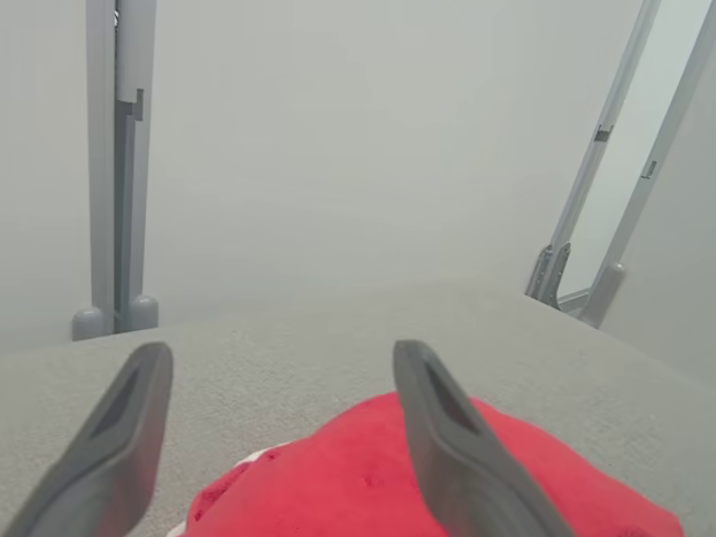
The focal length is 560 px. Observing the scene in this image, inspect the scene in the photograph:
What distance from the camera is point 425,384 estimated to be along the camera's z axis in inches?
3.71

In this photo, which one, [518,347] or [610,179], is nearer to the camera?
[518,347]

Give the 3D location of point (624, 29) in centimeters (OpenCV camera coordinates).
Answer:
(50.6, -45.5, 117.1)

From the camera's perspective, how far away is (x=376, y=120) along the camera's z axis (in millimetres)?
865

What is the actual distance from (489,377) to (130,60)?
0.49 m

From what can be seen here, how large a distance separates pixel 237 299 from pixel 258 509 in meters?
0.68

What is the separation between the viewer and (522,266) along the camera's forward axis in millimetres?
1325

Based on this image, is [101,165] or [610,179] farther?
[610,179]

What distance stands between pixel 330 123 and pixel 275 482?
0.69 m

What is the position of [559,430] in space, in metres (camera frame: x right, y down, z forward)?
(0.143, 0.116, 0.412)

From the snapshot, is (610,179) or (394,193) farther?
(610,179)

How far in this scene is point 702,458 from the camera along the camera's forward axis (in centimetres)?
42.8

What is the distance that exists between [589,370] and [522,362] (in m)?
0.07

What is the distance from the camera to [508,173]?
1.13m

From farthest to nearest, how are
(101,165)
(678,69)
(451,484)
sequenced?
(678,69) > (101,165) > (451,484)

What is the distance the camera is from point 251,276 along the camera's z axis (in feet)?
2.74

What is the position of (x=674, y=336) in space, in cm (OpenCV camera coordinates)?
(59.7, 13.1, 112.9)

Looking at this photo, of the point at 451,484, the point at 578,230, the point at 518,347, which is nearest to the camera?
the point at 451,484

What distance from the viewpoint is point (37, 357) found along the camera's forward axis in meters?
0.36

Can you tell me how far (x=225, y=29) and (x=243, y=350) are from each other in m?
0.42

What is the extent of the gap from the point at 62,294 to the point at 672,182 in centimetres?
106.9

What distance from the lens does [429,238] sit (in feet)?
3.50

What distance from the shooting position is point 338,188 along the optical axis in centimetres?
87.4
